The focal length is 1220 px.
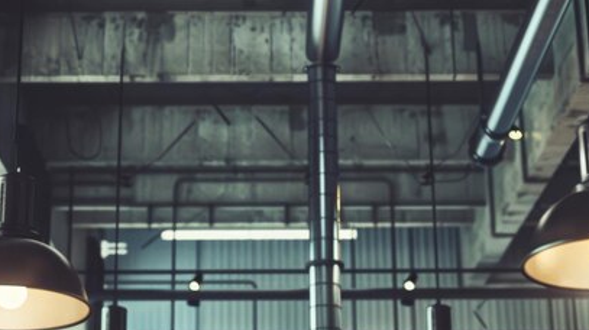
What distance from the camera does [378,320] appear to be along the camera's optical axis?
530 inches

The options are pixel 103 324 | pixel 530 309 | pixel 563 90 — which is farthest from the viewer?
pixel 530 309

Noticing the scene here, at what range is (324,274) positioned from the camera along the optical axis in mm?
9007

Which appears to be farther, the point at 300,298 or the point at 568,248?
the point at 300,298

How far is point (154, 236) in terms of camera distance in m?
13.7

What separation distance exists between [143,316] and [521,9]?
602cm

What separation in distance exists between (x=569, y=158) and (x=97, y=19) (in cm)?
431

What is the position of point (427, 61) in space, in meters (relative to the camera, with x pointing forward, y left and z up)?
(8.99, -0.98, 0.76)

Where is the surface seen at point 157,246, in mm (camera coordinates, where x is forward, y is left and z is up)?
(13686, 1538, -915)

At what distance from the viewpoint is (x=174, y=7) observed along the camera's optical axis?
29.9 ft

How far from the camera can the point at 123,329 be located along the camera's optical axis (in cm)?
709

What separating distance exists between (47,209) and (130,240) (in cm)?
290

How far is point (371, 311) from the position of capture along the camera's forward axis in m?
13.5

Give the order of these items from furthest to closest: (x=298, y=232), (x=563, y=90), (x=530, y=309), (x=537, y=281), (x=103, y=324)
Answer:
(x=530, y=309)
(x=298, y=232)
(x=563, y=90)
(x=103, y=324)
(x=537, y=281)

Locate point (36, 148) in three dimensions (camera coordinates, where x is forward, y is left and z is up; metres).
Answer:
(10.45, 2.21, 0.14)

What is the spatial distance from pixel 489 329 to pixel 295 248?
232cm

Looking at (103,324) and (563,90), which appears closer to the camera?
(103,324)

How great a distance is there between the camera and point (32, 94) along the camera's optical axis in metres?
10.6

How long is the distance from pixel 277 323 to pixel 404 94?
3.77 meters

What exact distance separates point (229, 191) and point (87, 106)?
1.81 metres

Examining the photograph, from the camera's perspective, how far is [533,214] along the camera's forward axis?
11847 millimetres

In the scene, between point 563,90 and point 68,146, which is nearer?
point 563,90

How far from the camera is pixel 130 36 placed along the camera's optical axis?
29.6ft
